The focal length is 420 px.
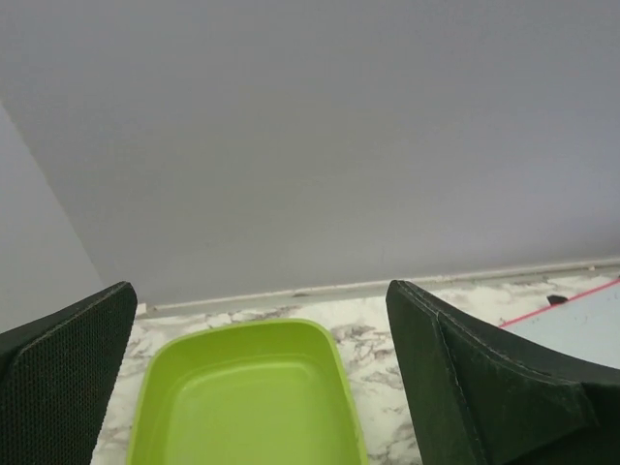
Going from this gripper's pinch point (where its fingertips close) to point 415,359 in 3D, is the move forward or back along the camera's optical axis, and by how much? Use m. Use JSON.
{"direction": "back", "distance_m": 0.025}

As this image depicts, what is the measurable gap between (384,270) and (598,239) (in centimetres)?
38.2

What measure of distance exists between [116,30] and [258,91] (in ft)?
0.628

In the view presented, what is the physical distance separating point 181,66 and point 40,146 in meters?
0.253

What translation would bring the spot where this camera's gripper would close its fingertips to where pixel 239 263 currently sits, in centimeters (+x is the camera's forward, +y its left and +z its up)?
(61.1, 11.1, -3.7)

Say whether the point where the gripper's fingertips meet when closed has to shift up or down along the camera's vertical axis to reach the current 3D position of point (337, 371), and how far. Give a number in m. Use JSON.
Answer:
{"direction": "down", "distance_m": 0.167}

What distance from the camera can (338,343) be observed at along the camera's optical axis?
0.696 metres

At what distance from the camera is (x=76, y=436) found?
0.326 ft

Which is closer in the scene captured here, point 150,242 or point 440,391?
point 440,391

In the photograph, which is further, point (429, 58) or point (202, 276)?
point (202, 276)

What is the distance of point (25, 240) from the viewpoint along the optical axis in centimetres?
55.5

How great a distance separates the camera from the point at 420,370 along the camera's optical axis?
0.119 metres

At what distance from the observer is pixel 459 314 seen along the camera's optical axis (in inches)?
4.37

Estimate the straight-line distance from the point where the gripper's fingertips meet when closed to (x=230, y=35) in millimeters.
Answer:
470

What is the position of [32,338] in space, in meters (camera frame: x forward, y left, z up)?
(0.087, 0.061, -0.023)

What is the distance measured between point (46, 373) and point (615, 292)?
0.794 meters

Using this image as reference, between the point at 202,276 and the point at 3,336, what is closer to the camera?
the point at 3,336

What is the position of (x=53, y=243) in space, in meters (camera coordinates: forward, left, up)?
(0.622, 0.398, -0.017)

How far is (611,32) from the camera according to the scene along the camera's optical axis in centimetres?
55.9

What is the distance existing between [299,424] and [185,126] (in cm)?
45.2

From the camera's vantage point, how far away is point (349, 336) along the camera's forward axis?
0.706 m

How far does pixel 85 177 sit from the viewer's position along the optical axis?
629 millimetres

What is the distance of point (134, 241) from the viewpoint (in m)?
0.712

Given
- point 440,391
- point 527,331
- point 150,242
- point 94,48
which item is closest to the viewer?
point 440,391

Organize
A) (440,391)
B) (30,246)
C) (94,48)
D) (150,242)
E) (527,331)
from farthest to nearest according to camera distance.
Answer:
(150,242), (527,331), (30,246), (94,48), (440,391)

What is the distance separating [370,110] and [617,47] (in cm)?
32.2

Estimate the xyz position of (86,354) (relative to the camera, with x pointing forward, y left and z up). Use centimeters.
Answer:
(10.5, 5.9, -3.2)
